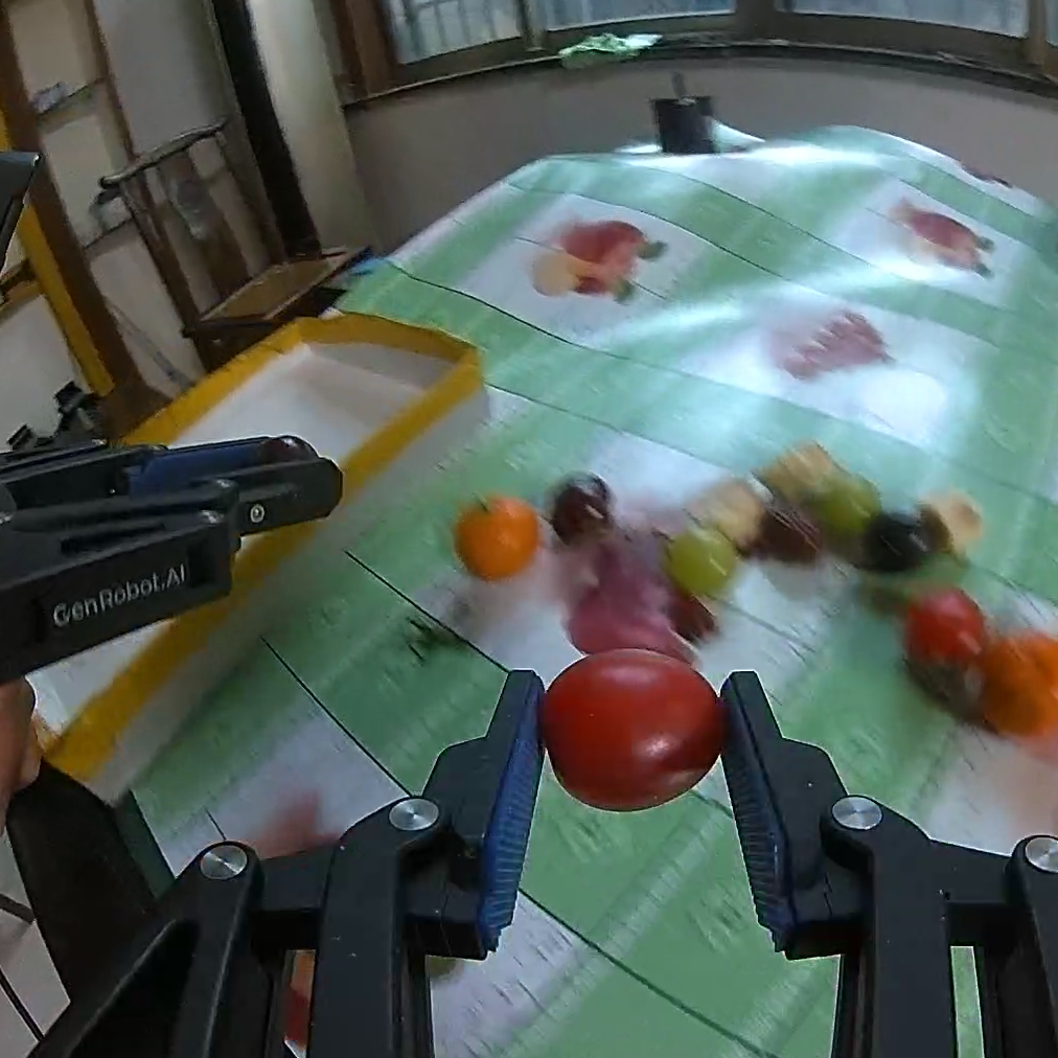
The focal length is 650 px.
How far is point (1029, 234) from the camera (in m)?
0.45
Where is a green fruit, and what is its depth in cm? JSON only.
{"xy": [705, 561], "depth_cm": 23.6}
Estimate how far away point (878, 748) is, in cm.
19.3
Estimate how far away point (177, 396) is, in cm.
182.3
